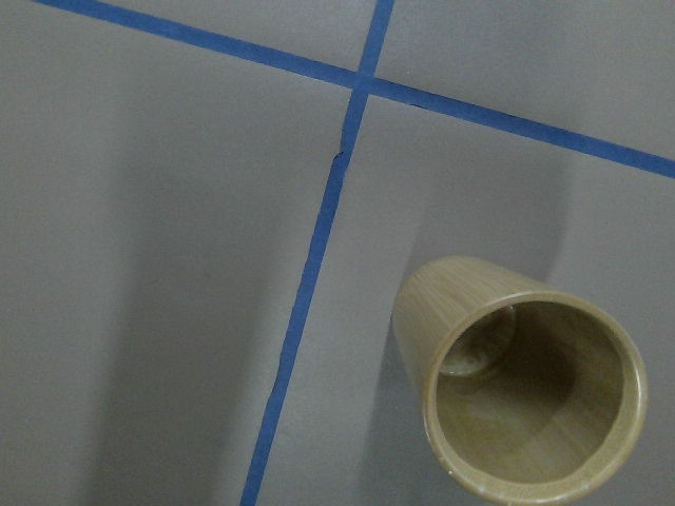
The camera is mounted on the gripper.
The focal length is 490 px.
sensor-to-empty tan bamboo cup at (522,390) distance: 0.260 m
straight-line distance the empty tan bamboo cup at (522,390) to pixel (565,171): 0.133 m
viewer distance to pixel (405,411): 0.312 m
